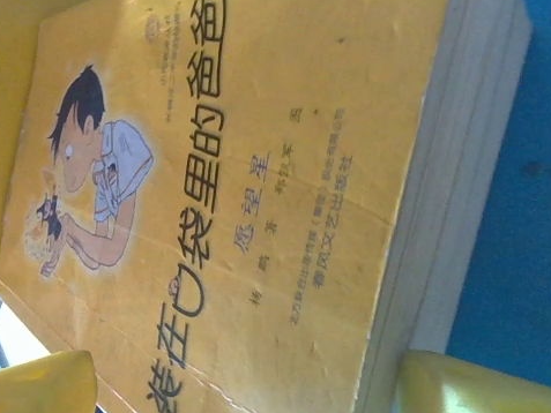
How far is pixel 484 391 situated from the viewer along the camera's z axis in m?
0.074

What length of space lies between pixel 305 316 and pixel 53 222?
0.137m

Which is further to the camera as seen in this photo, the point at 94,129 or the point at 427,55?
the point at 94,129

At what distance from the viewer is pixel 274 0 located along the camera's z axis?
111 mm

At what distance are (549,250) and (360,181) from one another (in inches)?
2.22

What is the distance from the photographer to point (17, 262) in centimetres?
20.6

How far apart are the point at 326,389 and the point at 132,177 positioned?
94 mm

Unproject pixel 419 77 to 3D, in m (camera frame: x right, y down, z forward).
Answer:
(0.026, -0.023, 0.084)

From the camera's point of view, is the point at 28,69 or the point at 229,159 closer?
the point at 229,159

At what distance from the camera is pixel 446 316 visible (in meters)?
0.114

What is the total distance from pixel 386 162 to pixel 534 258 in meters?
0.055

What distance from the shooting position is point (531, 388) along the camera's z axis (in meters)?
0.076

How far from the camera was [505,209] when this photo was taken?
12.0 centimetres

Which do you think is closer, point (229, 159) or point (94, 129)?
point (229, 159)

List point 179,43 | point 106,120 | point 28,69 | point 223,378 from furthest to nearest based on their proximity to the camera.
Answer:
point 28,69, point 106,120, point 179,43, point 223,378

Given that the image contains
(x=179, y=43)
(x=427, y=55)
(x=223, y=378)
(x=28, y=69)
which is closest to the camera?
(x=427, y=55)

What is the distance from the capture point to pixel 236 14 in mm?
120

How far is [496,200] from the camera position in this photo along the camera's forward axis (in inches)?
4.81

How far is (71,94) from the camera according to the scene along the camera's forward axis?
0.188m

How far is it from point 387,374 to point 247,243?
0.041m

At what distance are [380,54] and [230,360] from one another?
0.075m

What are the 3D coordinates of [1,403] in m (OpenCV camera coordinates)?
(-0.042, 0.031, 0.066)

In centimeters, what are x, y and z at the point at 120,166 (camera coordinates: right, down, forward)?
(-5.4, -1.4, 15.4)
